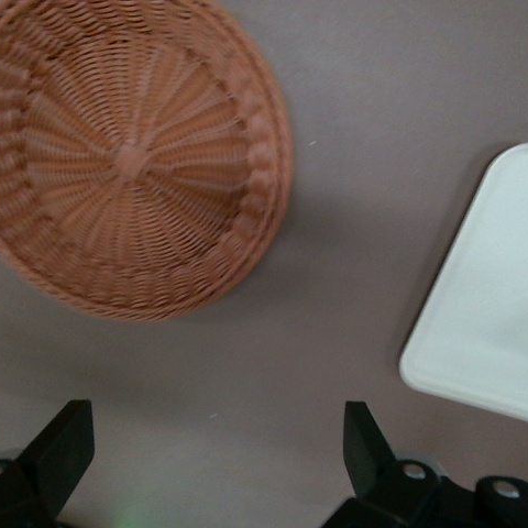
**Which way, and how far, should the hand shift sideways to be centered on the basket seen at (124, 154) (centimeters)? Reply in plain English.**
Measured sideways from the fingers, the position of the basket seen at (124, 154) is 10.6 cm left.

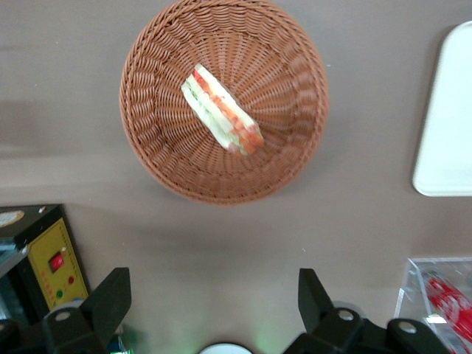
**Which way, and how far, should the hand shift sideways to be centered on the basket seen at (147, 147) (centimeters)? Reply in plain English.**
Measured sideways from the fingers, the position of the basket seen at (147, 147) is 12.5 cm left.

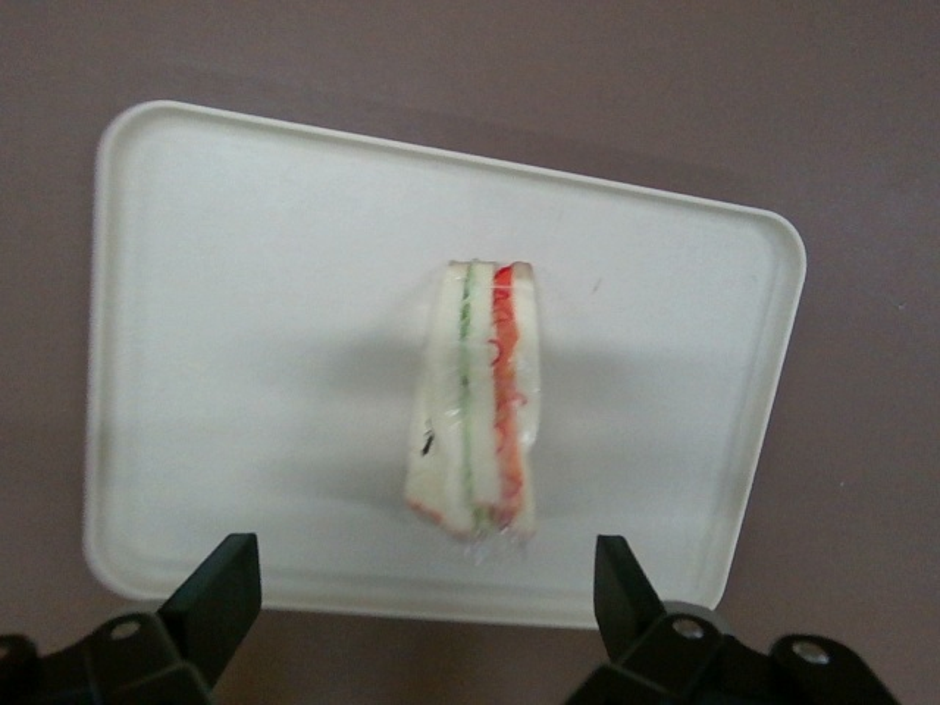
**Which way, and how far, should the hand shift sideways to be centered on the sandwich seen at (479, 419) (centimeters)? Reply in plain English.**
Measured sideways from the fingers, the position of the sandwich seen at (479, 419) is 1.6 cm right.

